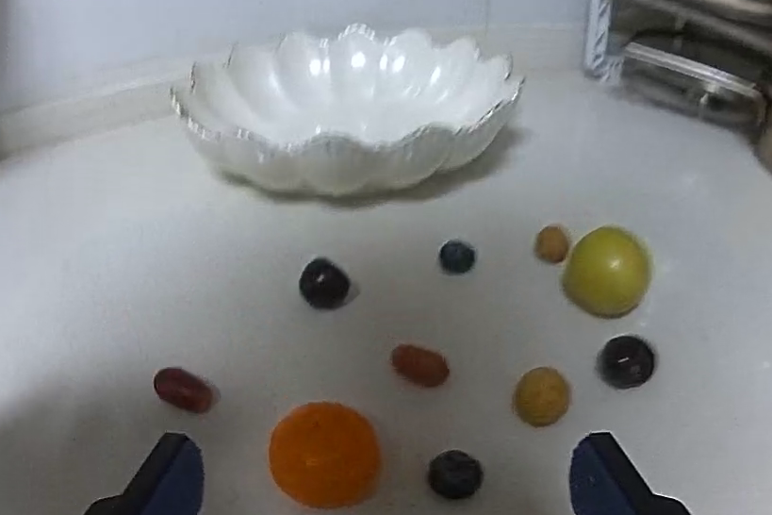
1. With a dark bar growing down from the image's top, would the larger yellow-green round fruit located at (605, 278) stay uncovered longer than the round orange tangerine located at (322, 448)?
No.
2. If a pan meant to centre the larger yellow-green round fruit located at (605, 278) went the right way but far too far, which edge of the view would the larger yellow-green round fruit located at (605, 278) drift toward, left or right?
Left.
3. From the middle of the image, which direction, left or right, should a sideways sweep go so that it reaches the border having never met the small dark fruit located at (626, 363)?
Left.
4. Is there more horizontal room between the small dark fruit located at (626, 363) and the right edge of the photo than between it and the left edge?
No.
